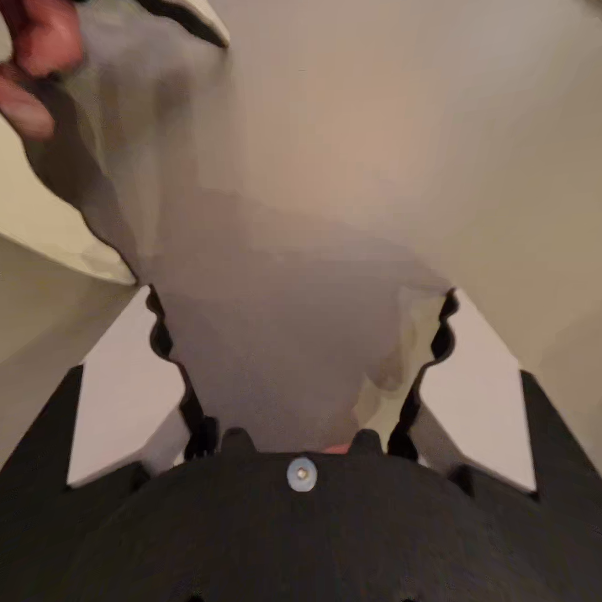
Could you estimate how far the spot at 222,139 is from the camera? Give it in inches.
about 5.9 inches
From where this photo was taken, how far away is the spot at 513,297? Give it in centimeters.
about 14.0 centimeters
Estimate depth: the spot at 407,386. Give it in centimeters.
about 13.7 centimeters
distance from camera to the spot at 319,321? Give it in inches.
about 5.6 inches
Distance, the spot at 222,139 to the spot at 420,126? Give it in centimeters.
about 11.7 centimeters
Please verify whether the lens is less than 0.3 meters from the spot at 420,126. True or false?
true
